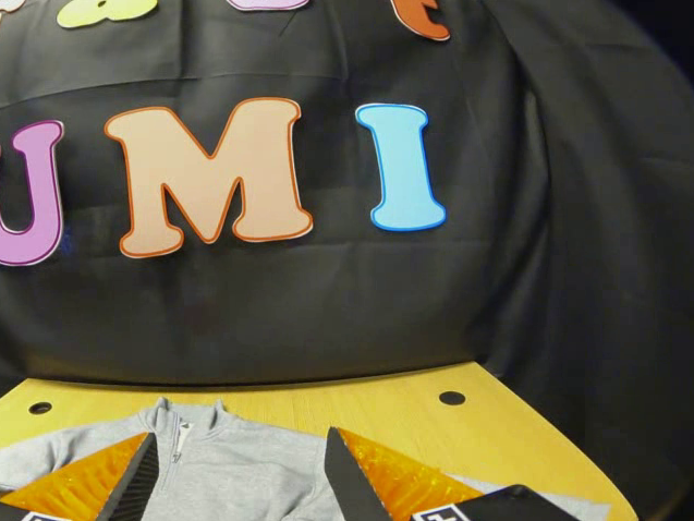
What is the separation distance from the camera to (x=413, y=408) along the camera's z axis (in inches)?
25.69

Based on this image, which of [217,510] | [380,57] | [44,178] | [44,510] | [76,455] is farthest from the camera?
[380,57]

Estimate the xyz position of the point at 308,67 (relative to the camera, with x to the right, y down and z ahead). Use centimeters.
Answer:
(-4.5, -47.6, 65.6)

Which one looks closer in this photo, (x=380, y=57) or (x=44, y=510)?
(x=44, y=510)

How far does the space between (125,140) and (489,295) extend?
2.941 feet

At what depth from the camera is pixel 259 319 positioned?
0.668 m

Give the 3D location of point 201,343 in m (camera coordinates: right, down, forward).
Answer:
(-0.288, 0.191, 0.639)

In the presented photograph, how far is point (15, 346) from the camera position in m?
0.489

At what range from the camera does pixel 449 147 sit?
30.71 inches

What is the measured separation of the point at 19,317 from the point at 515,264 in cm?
119.8

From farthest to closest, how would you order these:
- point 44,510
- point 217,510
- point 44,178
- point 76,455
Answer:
1. point 44,178
2. point 76,455
3. point 217,510
4. point 44,510

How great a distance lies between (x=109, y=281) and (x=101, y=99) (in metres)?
0.427

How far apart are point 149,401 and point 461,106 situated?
1070 millimetres

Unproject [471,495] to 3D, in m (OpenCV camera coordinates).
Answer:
(0.051, 0.084, 0.088)

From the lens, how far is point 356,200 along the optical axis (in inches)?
27.94

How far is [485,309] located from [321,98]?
0.667 metres

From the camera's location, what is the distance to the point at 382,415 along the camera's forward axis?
2.039 feet

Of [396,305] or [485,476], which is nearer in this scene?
[485,476]

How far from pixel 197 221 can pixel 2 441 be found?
624mm

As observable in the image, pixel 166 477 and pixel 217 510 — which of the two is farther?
pixel 166 477

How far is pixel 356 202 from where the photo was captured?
0.710 m

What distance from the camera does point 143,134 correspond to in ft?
1.755

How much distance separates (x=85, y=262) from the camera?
1.750ft
